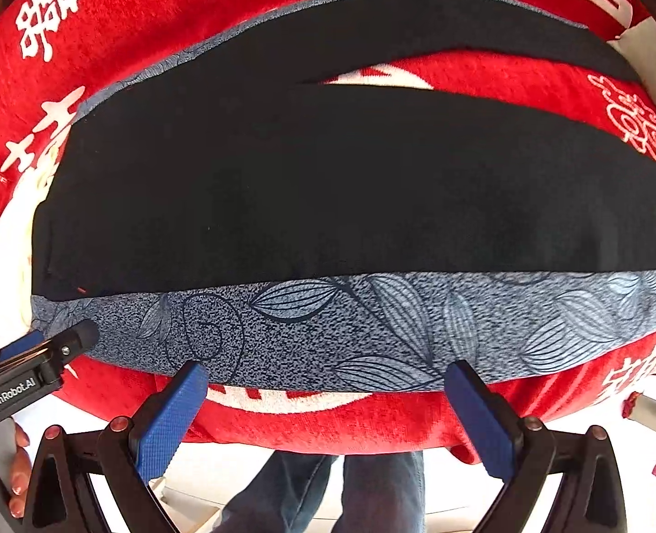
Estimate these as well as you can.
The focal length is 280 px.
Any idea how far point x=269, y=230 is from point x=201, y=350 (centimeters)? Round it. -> 9 cm
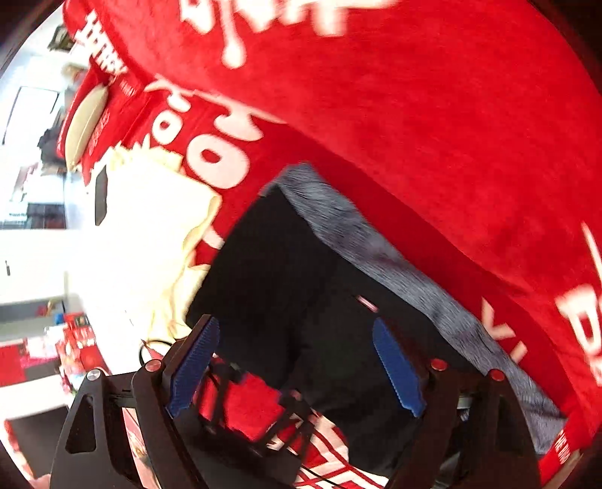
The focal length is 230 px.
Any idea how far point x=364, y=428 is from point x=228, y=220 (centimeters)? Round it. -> 31 cm
